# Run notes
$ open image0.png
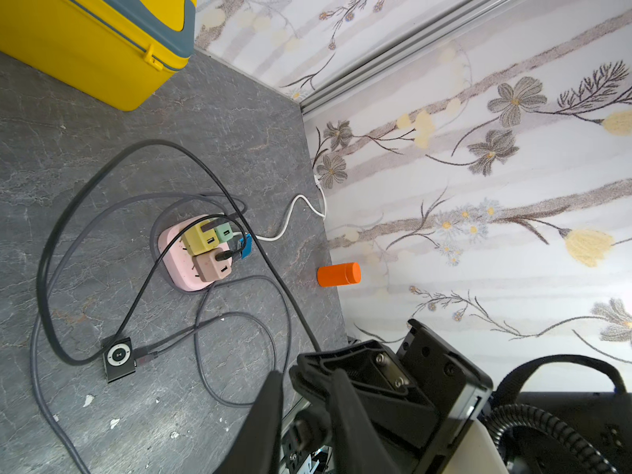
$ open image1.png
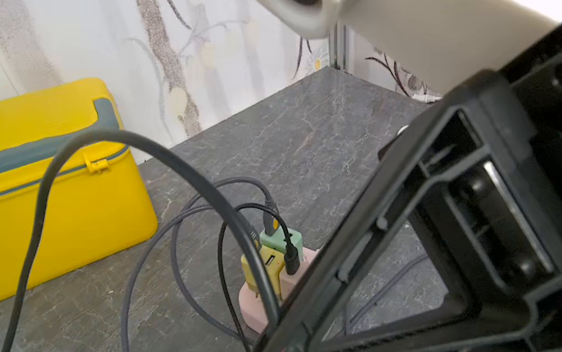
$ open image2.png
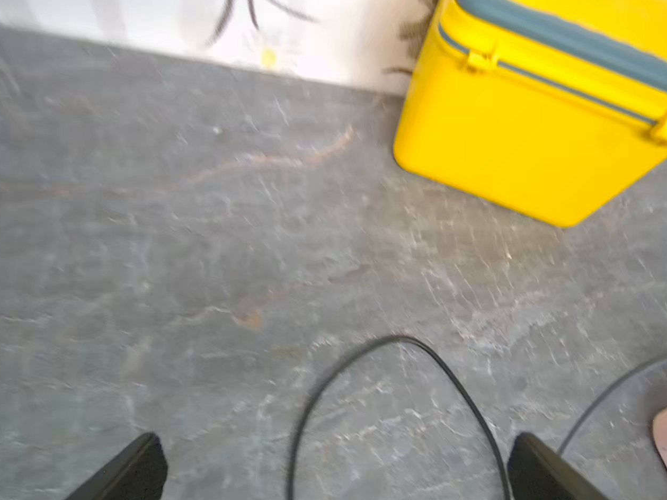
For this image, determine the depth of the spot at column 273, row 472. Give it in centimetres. 21.8
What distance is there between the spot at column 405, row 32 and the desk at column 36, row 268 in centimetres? 40.1
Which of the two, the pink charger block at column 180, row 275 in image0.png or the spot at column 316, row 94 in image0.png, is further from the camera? spot at column 316, row 94 in image0.png
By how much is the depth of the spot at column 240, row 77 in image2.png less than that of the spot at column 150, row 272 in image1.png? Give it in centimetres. 7.4
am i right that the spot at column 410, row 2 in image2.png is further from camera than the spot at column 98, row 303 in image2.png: yes
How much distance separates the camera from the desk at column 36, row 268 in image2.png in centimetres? 24.6
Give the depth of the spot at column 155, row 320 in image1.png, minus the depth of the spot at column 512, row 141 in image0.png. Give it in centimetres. -24.0
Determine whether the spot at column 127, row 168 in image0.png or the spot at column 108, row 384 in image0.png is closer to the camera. spot at column 108, row 384 in image0.png
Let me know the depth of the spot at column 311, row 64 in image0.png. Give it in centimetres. 70.6
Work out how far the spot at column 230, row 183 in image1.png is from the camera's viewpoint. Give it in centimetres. 56.3
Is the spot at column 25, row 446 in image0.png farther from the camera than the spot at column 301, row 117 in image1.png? no
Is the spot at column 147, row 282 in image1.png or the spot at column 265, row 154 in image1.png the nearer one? spot at column 147, row 282 in image1.png
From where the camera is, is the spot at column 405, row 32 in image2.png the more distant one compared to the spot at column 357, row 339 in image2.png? yes
